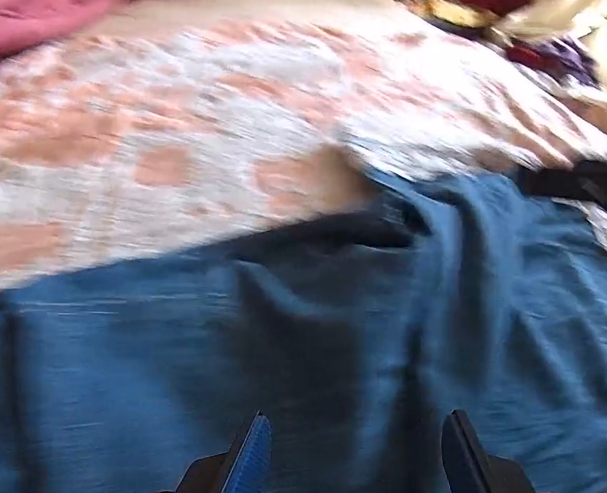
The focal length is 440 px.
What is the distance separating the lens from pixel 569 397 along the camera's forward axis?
205 mm

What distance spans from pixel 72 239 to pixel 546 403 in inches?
11.84

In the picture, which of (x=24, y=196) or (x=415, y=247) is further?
(x=24, y=196)

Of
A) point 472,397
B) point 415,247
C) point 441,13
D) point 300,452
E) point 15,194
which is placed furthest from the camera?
point 441,13

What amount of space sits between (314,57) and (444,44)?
32.5 cm

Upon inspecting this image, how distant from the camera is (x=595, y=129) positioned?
0.565 meters

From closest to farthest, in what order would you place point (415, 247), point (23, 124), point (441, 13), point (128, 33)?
1. point (415, 247)
2. point (23, 124)
3. point (128, 33)
4. point (441, 13)

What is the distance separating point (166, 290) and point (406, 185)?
170mm

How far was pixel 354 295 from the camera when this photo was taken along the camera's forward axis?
0.205m

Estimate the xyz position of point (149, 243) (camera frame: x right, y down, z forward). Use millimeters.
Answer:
(-94, -4, 257)

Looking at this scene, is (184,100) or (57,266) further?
(184,100)

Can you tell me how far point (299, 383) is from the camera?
0.602ft

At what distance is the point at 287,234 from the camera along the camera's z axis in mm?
244

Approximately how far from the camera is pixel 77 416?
0.473 feet

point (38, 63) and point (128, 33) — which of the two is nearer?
point (38, 63)

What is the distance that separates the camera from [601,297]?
26.8 cm

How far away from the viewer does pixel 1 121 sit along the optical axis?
350mm

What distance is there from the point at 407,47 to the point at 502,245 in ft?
1.772

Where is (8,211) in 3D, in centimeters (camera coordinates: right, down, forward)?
(-21.5, -3.5, 26.8)

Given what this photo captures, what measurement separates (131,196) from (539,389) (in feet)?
0.942

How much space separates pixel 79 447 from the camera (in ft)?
0.454

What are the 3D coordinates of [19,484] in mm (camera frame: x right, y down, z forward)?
(-102, 76, 112)

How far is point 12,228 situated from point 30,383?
0.553 ft
